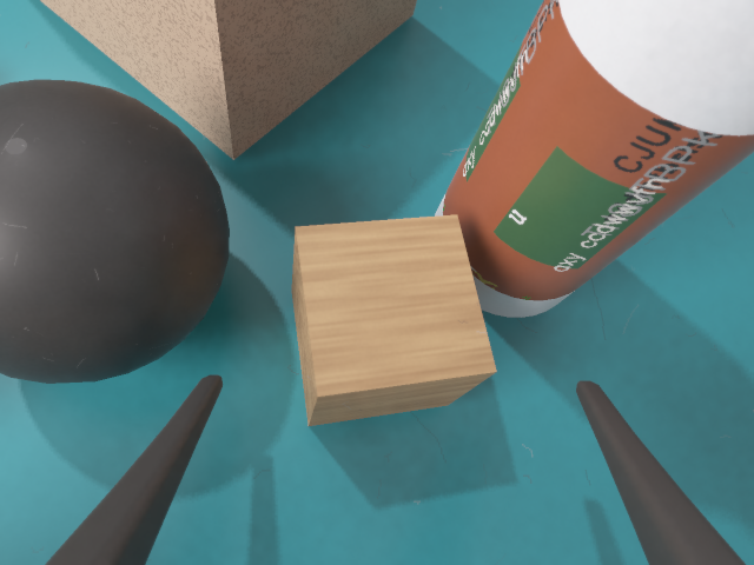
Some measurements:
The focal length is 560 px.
Prompt: Looking at the fingertips, which is closer: the block seen at (387, 318) or the ball seen at (100, 233)?
Response: the block

Prompt: if the hand moves 6 inches straight ahead, does it still fall short of the surface at (18, 33)
(Y/N)
Response: N

Prompt: Vertical misalignment, gripper frame, to the bottle seen at (600, 140): how much and which way? (Unit: inches) A rough figure will do.
Response: up by 2 inches

Prompt: In this picture, the surface at (529, 88) is left of the gripper or right?
Response: right

